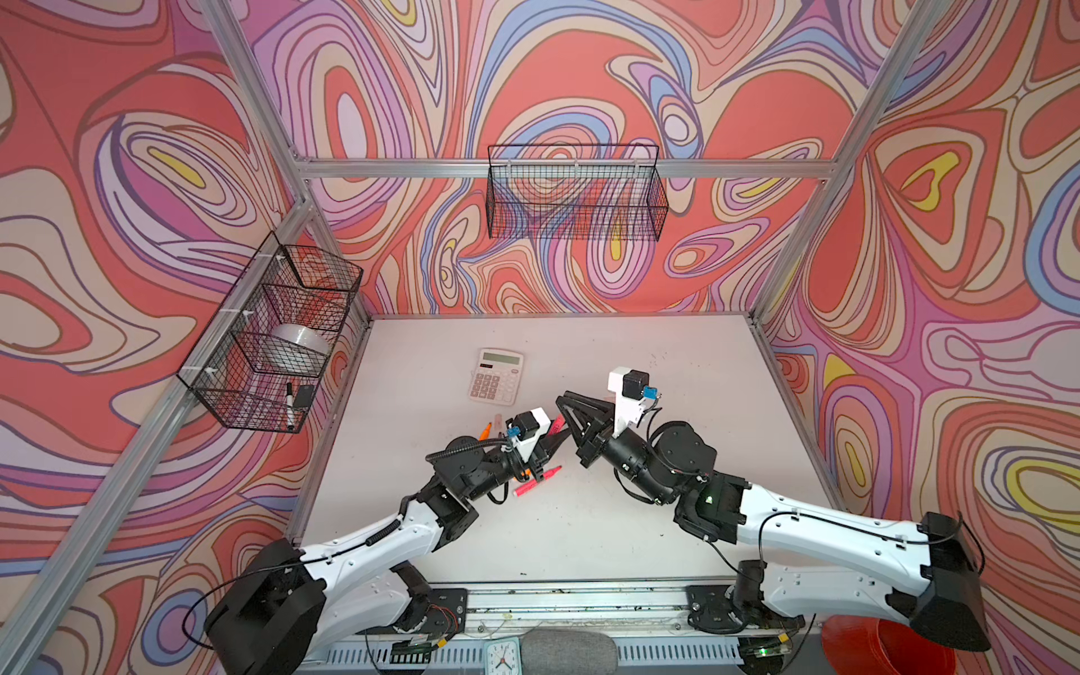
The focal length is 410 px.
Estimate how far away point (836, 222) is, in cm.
97.4
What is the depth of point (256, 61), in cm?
77.2
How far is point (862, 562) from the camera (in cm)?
44.7
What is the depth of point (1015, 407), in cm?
58.4
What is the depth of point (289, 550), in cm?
44.5
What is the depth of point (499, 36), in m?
0.771
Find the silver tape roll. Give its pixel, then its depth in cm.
(317, 340), 74.7 cm
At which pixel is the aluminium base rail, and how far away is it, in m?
(648, 622), 0.738 m
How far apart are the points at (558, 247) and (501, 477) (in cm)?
68.6
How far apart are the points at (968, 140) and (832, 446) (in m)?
0.639
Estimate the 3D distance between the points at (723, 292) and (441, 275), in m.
0.836
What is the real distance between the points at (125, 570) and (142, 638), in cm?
10.4
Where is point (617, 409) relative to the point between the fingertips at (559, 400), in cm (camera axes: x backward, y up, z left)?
8.6, -0.2, -7.3
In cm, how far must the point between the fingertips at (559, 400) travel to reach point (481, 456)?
14.6
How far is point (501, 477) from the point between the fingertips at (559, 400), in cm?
15.1
